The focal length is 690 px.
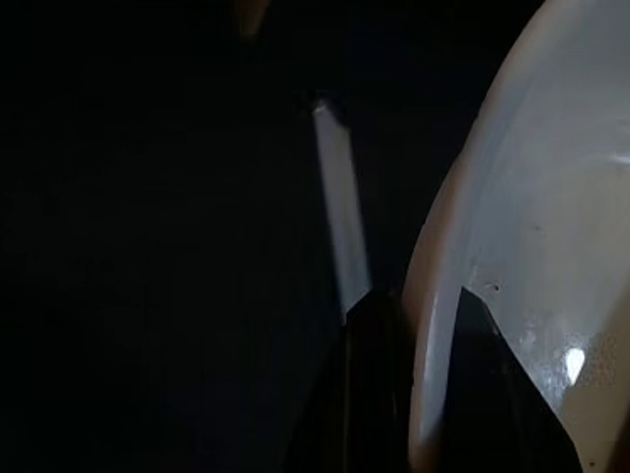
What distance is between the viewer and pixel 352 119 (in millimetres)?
615

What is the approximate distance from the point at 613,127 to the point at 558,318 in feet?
0.125

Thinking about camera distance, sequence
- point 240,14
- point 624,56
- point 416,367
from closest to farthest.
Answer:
point 416,367, point 624,56, point 240,14

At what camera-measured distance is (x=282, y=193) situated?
603 mm

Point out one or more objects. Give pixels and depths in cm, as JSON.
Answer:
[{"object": "white plate", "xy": [619, 129], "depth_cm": 12.7}]

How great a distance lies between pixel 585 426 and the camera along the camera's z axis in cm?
13.0

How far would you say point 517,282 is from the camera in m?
0.124

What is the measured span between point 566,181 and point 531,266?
0.017 meters

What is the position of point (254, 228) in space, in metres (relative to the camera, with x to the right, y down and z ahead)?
(-0.053, -0.007, 0.604)

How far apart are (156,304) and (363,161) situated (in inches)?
8.76

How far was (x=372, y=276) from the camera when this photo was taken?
631 mm

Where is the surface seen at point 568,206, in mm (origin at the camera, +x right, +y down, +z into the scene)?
(48, -6, 127)

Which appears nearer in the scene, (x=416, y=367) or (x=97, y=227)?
(x=416, y=367)

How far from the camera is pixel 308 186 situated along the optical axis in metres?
0.607

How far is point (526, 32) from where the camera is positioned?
8.2 cm

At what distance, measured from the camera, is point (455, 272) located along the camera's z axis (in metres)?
0.075

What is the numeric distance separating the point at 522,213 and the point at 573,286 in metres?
0.020

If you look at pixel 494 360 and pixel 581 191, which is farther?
pixel 581 191
